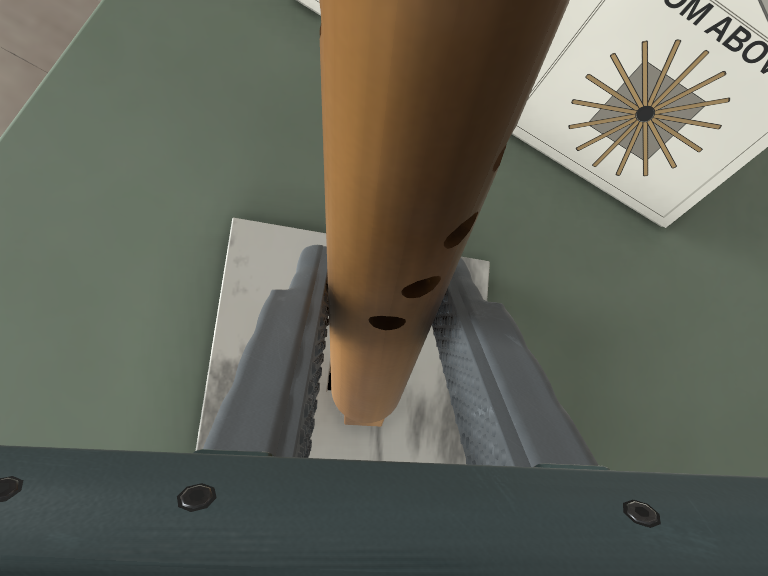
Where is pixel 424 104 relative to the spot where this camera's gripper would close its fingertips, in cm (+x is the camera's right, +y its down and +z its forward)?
(0.7, -2.4, -12.8)

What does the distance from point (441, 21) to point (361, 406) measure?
20.6cm

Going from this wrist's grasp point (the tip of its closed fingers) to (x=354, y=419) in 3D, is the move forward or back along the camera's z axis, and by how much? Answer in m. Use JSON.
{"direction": "forward", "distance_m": 0.073}

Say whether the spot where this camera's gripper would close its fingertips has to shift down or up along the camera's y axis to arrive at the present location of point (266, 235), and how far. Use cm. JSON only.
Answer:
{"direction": "up", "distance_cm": 2.8}

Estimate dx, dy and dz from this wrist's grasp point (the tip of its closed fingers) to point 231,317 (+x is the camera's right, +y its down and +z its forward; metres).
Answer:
(-0.088, 0.021, 0.108)

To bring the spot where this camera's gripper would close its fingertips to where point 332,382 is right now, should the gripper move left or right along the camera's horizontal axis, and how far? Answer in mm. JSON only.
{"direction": "left", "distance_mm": 24}

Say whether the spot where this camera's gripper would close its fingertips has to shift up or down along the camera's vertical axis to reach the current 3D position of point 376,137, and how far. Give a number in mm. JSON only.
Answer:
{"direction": "up", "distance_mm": 21}

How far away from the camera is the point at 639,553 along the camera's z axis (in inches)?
2.61

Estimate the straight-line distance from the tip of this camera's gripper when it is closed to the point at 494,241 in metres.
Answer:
0.219

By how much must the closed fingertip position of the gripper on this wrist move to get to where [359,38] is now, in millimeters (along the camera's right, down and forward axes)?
(-2, -31, -133)

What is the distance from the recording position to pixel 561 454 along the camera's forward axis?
3.89 inches

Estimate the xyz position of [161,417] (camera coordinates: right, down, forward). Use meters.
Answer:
(-0.136, 0.079, 0.330)

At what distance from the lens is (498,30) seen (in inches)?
2.74

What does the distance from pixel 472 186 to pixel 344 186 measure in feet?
0.083

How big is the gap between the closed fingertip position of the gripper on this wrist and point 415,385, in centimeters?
14.8

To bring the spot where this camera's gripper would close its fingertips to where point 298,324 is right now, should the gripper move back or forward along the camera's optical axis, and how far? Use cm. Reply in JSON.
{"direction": "back", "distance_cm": 7.0}

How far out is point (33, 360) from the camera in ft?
1.037

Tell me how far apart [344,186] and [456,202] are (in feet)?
0.074

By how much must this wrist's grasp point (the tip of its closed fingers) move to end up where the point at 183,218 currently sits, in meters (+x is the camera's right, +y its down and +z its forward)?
(-0.129, -0.041, 0.142)

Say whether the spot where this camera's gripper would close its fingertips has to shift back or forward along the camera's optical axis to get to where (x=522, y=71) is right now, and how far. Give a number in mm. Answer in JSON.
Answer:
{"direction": "back", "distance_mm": 128}
